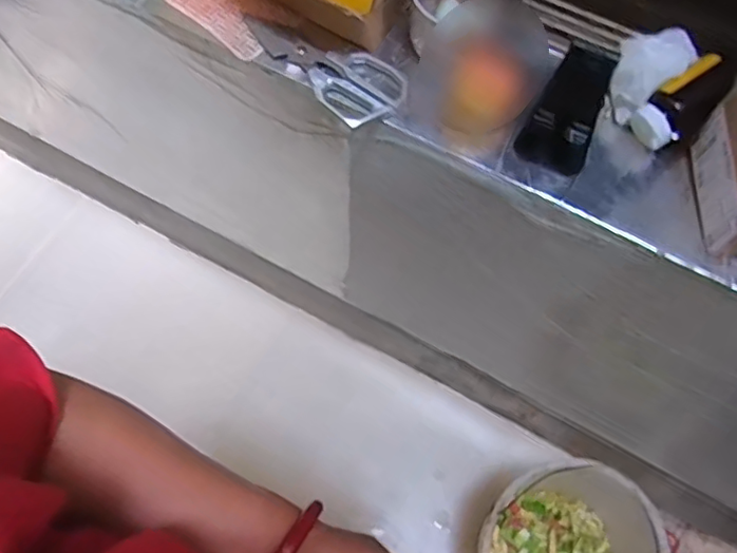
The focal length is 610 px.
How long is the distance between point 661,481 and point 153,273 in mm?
1163

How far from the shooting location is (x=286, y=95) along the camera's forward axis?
0.715 m

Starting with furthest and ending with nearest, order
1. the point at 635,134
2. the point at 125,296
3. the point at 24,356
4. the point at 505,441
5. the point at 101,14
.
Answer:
1. the point at 125,296
2. the point at 505,441
3. the point at 101,14
4. the point at 635,134
5. the point at 24,356

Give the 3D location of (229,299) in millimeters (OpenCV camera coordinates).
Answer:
(-313, 51, 1367)

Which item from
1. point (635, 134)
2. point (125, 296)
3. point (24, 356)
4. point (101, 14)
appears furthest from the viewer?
point (125, 296)

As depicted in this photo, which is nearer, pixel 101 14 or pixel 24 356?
pixel 24 356

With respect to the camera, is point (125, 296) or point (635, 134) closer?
point (635, 134)

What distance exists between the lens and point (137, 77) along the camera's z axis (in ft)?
3.838

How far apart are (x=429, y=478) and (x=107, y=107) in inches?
39.41

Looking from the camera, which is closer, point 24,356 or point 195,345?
point 24,356

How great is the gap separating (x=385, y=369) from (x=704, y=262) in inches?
31.87

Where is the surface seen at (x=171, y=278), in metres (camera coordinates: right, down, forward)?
(-0.457, 0.004, 1.409)

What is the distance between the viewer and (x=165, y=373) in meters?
1.320

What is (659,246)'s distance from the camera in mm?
604

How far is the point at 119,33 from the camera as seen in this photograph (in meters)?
1.095

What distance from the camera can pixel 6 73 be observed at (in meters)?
1.254

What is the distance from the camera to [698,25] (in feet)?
2.621

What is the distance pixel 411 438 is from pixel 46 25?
1.048 m

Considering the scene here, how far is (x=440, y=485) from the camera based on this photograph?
50.01 inches

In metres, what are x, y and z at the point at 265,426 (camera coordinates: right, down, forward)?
(-0.220, 0.322, 1.300)

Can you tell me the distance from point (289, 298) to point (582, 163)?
0.808m

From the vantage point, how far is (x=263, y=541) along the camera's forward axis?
39.1 cm

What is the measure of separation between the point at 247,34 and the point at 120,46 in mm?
546
